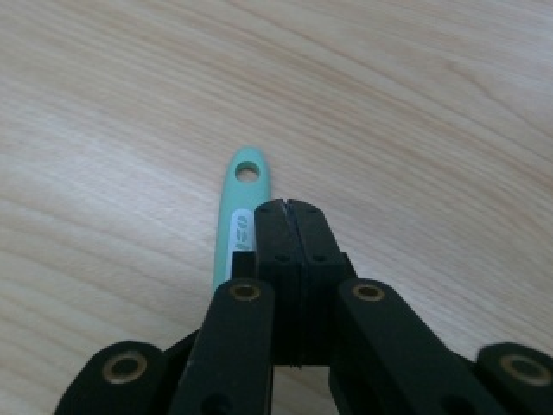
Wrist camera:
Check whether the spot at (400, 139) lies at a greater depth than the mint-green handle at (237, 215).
Yes.
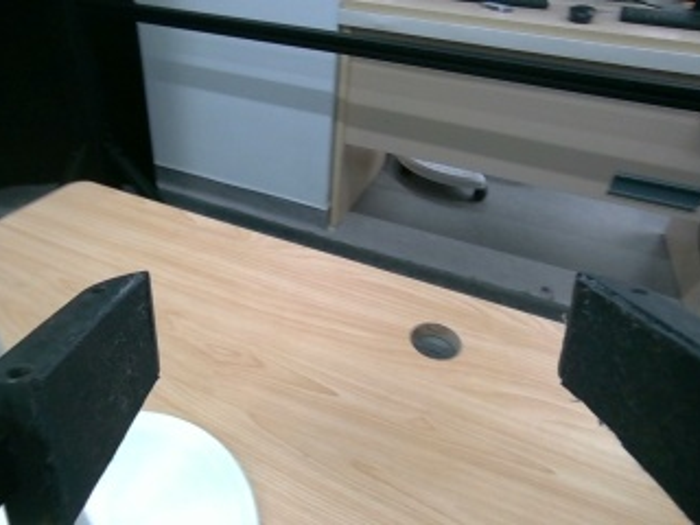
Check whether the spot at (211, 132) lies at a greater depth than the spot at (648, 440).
Yes.
